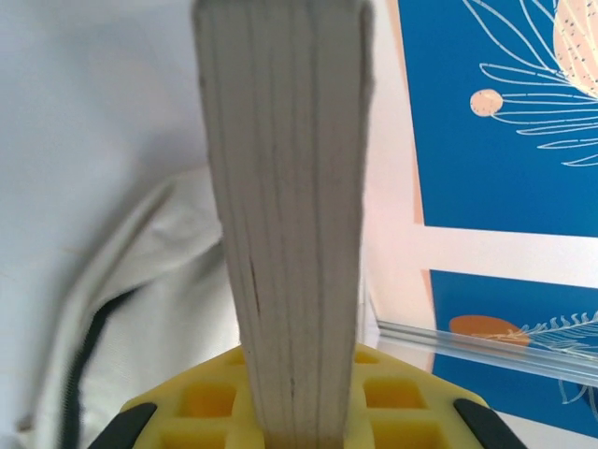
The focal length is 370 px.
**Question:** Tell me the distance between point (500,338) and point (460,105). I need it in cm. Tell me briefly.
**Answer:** The distance separating point (500,338) and point (460,105) is roughly 58.9 cm.

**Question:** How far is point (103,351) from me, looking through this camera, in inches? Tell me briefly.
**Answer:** Seen from the camera, point (103,351) lies at a depth of 7.8 in.

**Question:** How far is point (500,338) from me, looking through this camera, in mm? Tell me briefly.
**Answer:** The z-distance from the camera to point (500,338) is 802 mm.

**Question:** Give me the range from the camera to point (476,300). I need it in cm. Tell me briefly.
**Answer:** Seen from the camera, point (476,300) lies at a depth of 72.9 cm.

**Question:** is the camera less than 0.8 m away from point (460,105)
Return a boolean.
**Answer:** true

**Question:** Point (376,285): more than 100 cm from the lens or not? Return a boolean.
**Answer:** false

